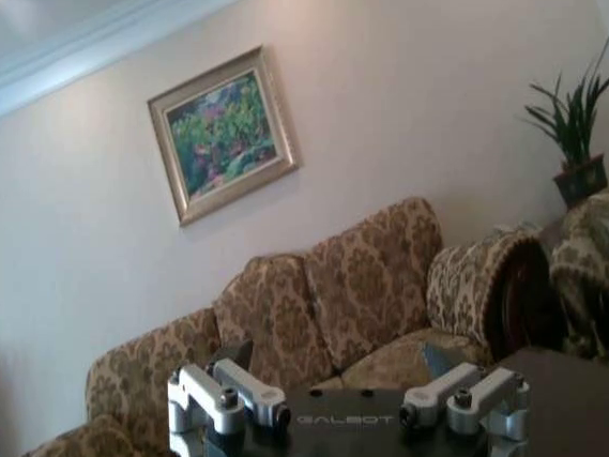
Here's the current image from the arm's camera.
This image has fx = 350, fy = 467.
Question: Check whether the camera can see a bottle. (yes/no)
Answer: No.

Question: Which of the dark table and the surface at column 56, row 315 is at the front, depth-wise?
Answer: The dark table.

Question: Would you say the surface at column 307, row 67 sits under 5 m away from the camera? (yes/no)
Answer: Yes.

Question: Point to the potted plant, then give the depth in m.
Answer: column 578, row 135, 1.95 m

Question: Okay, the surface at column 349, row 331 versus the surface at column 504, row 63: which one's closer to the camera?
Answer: The surface at column 349, row 331.

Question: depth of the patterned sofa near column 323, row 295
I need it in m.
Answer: About 1.84 m.

